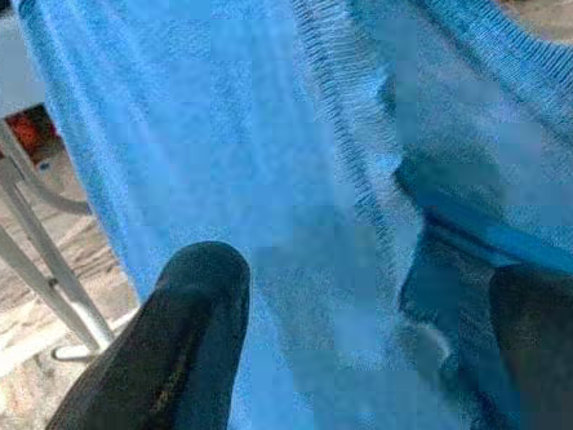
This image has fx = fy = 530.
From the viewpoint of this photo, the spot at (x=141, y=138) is 16.5 centimeters away.
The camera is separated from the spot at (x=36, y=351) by 116.1 centimeters.
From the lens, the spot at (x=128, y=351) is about 6.8 centimeters away.
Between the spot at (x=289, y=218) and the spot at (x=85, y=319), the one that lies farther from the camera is the spot at (x=85, y=319).
